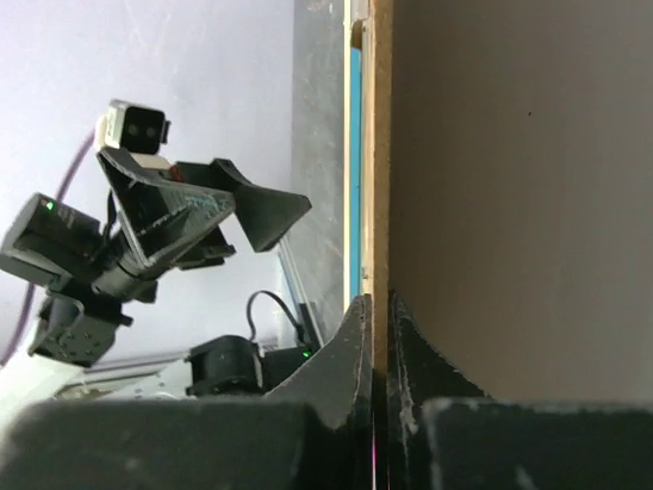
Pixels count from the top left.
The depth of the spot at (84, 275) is 47.5 centimeters.
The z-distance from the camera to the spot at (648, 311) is 14.7 centimeters.
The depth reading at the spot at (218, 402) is 3.5 centimeters.
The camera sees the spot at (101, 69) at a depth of 72.2 centimeters.
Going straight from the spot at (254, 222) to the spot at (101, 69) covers 40.0 centimeters.
